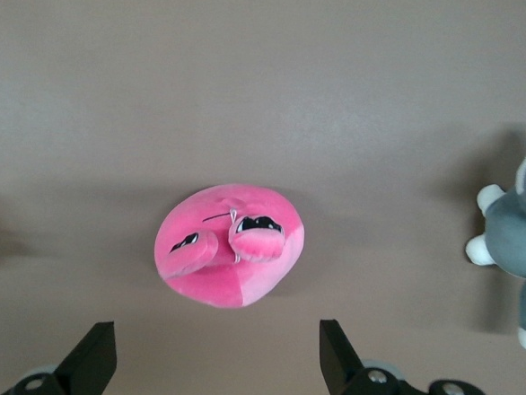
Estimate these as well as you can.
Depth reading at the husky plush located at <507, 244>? about 41.7 centimetres
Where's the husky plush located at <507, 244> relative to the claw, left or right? right
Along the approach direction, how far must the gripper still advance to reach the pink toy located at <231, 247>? about 19.1 centimetres
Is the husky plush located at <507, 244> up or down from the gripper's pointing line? down
